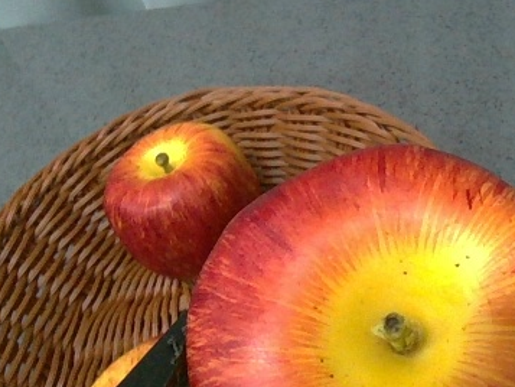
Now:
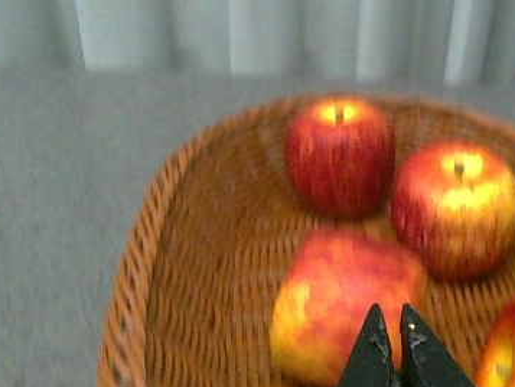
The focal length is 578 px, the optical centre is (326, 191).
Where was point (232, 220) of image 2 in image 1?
[70, 299]
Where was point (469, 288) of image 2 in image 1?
hidden
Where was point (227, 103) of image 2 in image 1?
[133, 62]
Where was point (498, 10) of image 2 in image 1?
out of view
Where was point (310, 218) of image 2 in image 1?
[167, 278]
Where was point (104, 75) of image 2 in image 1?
[9, 38]
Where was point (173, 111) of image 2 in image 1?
[71, 88]
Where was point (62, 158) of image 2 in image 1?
out of view
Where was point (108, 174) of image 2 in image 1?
out of view
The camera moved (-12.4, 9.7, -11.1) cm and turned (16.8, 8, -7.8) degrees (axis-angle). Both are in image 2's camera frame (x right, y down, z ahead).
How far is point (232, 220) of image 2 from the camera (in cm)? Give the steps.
In image 1: (70, 299)
Lens distortion: small
Corrected for the turn = (70, 299) rotated by (-16.8, -8, 7.8) degrees = (-95, 457)
Disparity in x = -95 - 232 = -327 px
Pixels from centre = -95 - 326 = -421 px
Depth = (focal length · move right - pixels from centre · move ahead) / disparity = (578 · (-12.4) - (-421) · (-11.1)) / (-327) = (-7167.2 - 4673.1) / (-327) = -11840.3 / (-327) = 36.2 cm
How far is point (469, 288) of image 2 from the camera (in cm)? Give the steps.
In image 1: hidden, so can't triangulate
Depth ≈ 32.1 cm
